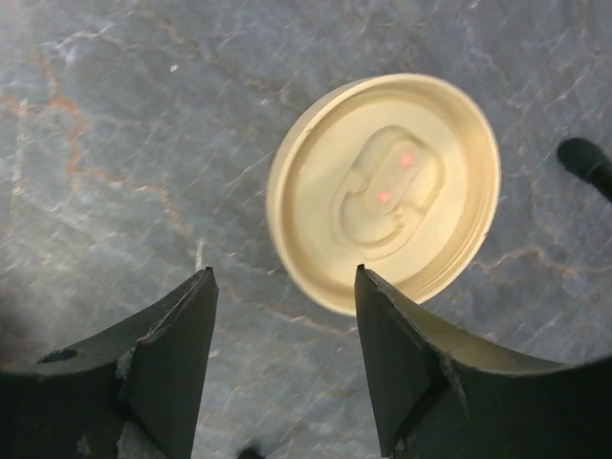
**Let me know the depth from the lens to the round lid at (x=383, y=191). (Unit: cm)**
20.5 cm

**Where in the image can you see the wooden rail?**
No wooden rail visible

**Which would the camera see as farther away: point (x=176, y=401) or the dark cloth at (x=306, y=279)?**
Not in the image

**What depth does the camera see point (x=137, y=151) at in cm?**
17.1 cm

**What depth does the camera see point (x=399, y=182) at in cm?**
20.5 cm

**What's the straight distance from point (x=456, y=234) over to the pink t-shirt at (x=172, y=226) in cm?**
No pink t-shirt in view

